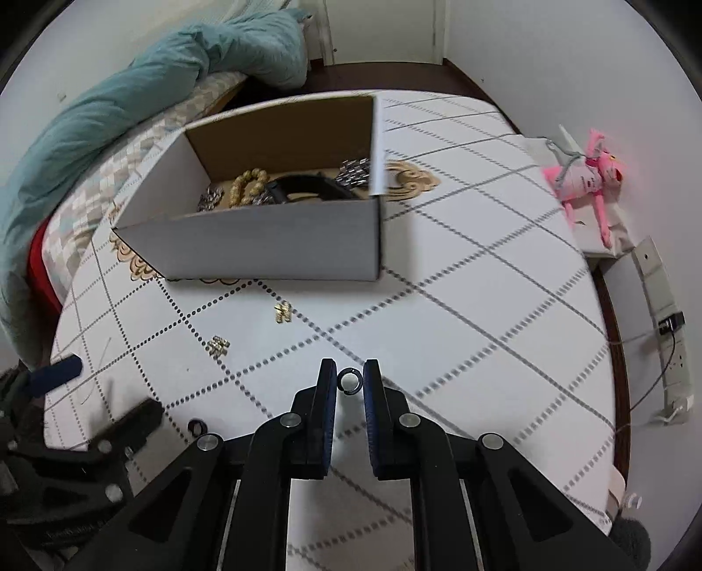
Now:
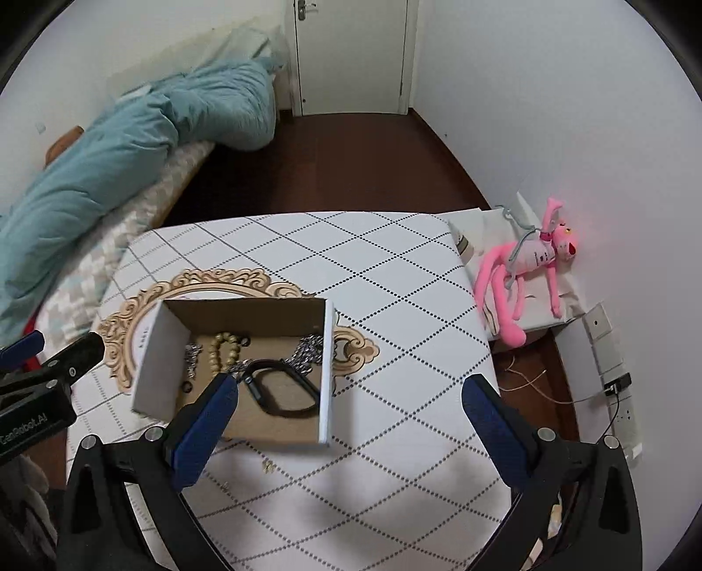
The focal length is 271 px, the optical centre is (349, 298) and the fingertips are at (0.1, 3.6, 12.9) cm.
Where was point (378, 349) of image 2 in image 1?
[438, 180]
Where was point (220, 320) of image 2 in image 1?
[246, 155]
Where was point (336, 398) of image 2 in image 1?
[388, 222]
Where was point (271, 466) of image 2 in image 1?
[288, 311]
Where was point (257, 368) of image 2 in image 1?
[288, 191]
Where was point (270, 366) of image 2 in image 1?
[304, 188]
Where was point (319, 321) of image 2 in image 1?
[365, 138]
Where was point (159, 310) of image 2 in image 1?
[175, 140]
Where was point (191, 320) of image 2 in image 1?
[212, 162]
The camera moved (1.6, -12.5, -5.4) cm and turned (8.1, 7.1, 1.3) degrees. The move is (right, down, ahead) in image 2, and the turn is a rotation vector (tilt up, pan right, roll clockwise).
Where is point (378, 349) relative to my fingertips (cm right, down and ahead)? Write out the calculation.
Same point in image 1: (438, 180)
Lens distortion: too large to triangulate
Depth ≈ 28.0 cm
Right of the camera ≈ 3.1 cm
Down from the camera ≈ 5.4 cm
From the fingertips = (right, down, depth) - fingertips = (3.1, 5.4, 28.0) - (0.1, 3.6, 12.9) = (3.0, 1.8, 15.1) cm
Between the fingers? no
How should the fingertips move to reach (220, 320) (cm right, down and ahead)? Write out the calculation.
Same point in image 1: (246, 155)
Lens distortion: too large to triangulate
Depth ≈ 25.9 cm
Right of the camera ≈ -13.3 cm
Down from the camera ≈ 2.3 cm
From the fingertips = (right, down, depth) - fingertips = (-13.3, 2.3, 25.9) - (0.1, 3.6, 12.9) = (-13.4, -1.3, 13.0) cm
Between the fingers? no
